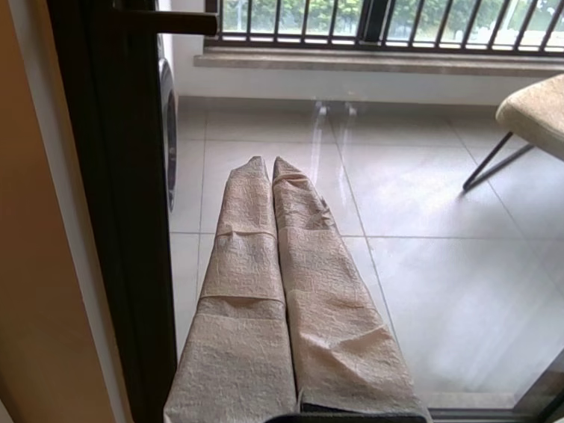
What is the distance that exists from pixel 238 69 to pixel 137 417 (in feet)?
4.733

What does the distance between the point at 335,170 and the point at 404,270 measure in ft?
1.624

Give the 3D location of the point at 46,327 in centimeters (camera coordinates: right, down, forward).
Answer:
(-33.6, 16.7, 66.0)

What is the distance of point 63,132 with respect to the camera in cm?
52.7

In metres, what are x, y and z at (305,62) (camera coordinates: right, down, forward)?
(0.092, -0.616, 2.037)

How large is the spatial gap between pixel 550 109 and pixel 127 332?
1536 millimetres

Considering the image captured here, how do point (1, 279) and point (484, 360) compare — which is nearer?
point (1, 279)

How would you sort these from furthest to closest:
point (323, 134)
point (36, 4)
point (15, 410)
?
point (323, 134), point (15, 410), point (36, 4)

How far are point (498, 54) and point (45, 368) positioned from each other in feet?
7.190

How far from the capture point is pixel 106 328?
0.773 meters

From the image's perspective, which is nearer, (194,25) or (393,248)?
(194,25)

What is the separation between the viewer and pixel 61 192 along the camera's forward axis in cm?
52.9

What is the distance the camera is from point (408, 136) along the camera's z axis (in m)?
2.118

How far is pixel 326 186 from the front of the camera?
5.977 feet

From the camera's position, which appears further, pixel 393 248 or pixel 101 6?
pixel 393 248

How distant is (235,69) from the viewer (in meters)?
2.022

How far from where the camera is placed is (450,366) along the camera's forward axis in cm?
139.2

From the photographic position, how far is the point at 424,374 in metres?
1.359

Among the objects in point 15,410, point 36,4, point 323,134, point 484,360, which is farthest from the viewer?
point 323,134

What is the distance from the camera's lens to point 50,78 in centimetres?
48.2

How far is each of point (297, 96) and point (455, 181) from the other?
2.412ft

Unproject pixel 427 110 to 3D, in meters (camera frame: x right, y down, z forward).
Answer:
(0.645, -0.446, 2.251)

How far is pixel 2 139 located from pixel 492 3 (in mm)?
2149
